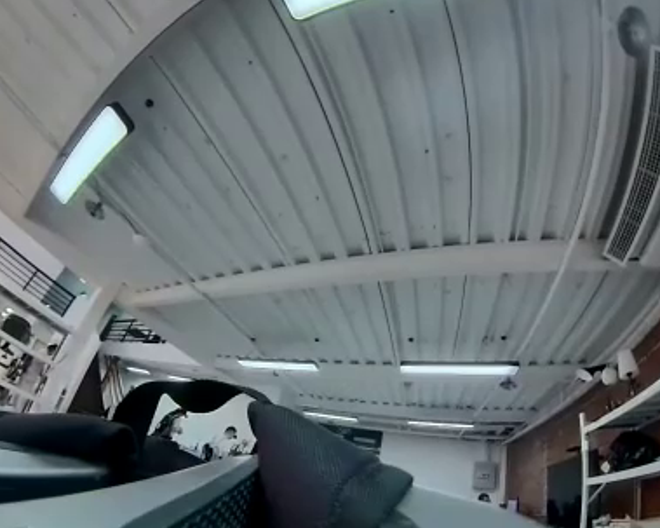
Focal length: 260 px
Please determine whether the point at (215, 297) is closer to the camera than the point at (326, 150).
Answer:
Nope.
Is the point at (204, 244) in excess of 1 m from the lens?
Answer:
Yep.
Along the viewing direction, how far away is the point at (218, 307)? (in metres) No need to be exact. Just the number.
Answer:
3.2
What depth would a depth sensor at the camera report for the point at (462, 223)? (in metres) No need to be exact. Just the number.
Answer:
1.9
